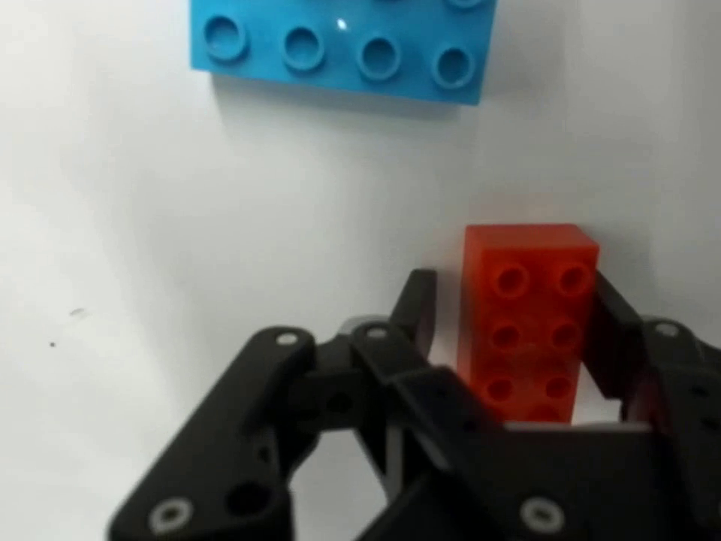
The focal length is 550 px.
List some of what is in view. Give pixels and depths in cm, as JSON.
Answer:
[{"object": "red block", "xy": [532, 258], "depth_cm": 14.4}]

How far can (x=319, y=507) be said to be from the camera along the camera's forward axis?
0.198 metres

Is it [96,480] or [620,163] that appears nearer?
[620,163]

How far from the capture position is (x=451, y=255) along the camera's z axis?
0.166 metres

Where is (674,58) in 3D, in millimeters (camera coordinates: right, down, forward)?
(86, -58, 146)

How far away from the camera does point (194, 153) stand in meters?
0.157

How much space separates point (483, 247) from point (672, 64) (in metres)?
0.073

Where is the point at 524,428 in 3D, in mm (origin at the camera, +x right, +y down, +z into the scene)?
(29, 28, 94)

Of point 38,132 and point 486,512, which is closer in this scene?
point 486,512

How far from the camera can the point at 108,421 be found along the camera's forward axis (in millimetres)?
186

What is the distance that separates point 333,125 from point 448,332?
0.240ft

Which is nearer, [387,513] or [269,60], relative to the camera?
[387,513]

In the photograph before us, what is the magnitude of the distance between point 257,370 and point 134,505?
35 mm

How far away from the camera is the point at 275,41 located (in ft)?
0.425

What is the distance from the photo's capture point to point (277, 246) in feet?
0.542

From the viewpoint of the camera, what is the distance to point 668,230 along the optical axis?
162mm

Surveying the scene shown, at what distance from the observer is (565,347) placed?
0.499 feet

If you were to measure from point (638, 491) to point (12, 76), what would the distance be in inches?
6.76
